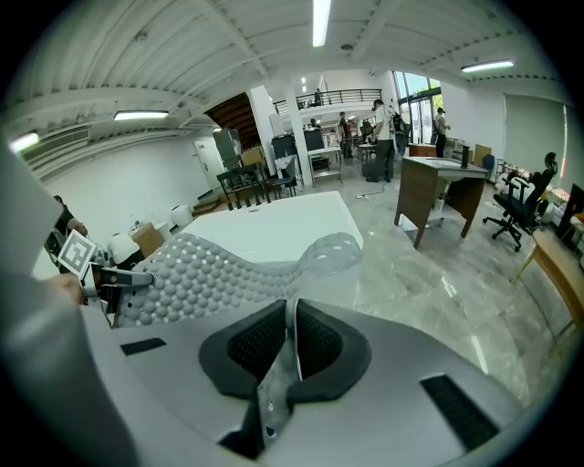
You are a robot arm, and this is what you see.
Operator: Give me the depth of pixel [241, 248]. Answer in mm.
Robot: 689 millimetres.
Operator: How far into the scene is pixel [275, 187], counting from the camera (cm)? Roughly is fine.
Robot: 318 centimetres.
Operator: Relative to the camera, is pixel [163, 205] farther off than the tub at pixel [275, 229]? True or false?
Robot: True.
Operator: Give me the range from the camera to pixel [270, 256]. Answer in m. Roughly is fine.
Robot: 0.58 metres.
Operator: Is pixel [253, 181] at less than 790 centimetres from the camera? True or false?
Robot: True.
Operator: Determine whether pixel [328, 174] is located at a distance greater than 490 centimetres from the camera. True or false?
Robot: False.
